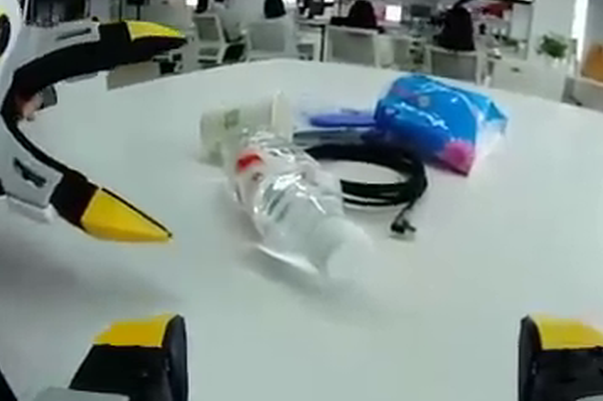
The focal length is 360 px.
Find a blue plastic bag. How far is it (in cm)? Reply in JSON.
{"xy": [445, 122], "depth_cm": 39.0}
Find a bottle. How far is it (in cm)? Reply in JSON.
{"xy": [292, 199], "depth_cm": 21.2}
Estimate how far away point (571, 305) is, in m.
0.191
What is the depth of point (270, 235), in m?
0.216
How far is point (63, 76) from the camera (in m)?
0.178
